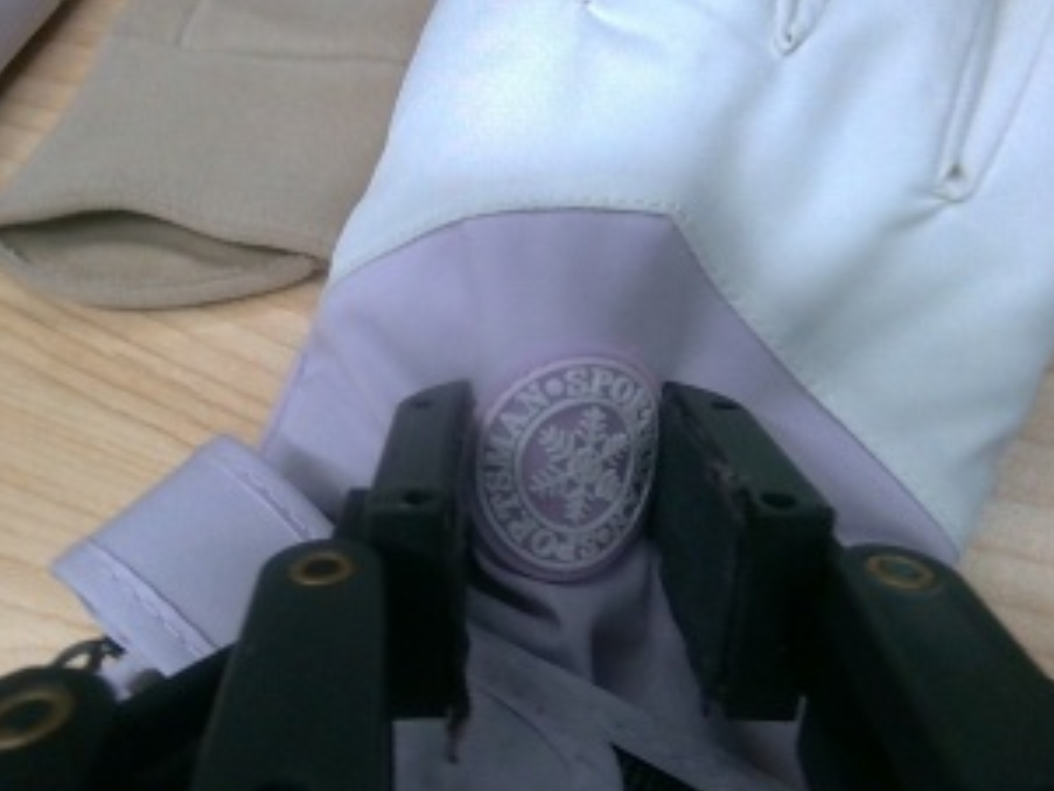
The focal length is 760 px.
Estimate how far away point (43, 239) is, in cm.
14.9
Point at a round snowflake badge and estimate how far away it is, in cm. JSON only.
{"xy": [565, 456], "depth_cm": 9.1}
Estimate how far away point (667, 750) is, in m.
0.079
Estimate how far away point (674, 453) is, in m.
0.088
